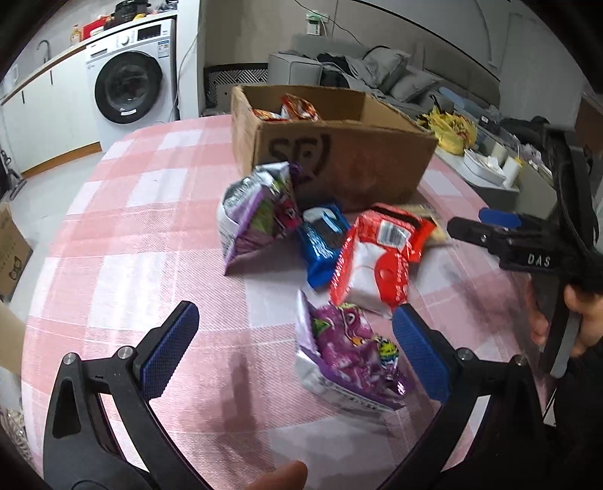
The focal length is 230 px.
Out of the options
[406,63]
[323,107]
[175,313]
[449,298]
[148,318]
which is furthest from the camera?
[406,63]

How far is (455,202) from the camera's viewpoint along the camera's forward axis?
31.5 centimetres

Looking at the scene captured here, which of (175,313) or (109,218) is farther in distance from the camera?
(109,218)

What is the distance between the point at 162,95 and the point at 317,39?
142.3cm

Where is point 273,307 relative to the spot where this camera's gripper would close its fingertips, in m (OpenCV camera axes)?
(-0.017, 0.019, 0.040)

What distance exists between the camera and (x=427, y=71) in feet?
6.16

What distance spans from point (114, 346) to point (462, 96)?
12.224 feet

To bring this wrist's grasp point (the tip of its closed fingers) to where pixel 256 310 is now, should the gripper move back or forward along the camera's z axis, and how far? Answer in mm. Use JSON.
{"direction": "forward", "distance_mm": 37}

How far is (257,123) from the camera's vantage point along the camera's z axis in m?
0.16

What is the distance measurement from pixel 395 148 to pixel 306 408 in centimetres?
23.9

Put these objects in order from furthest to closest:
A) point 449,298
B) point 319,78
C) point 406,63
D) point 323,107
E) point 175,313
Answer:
point 406,63 > point 319,78 > point 323,107 > point 449,298 > point 175,313

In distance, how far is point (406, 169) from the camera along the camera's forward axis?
23.2cm

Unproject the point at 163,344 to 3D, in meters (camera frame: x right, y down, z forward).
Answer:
(-0.051, 0.041, 0.071)

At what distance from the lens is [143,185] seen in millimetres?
261

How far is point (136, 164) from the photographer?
0.982 ft

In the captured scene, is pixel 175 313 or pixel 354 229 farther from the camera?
pixel 354 229

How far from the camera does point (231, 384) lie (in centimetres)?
12.5

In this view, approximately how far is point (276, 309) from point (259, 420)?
0.09 m

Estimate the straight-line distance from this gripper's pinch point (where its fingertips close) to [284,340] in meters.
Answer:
0.04

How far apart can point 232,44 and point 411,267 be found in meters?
2.30

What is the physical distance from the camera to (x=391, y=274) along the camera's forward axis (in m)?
0.16

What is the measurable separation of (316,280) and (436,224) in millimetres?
176

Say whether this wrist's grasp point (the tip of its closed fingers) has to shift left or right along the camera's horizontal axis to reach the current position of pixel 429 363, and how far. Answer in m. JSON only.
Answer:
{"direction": "right", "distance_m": 0.050}

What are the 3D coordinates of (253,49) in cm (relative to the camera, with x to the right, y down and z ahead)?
(-39.6, -172.6, 156.8)

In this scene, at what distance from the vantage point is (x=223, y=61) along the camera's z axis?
159.9cm

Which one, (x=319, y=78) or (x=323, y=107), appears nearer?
(x=323, y=107)

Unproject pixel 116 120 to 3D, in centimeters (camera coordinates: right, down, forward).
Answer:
(-128.6, -84.1, 111.8)
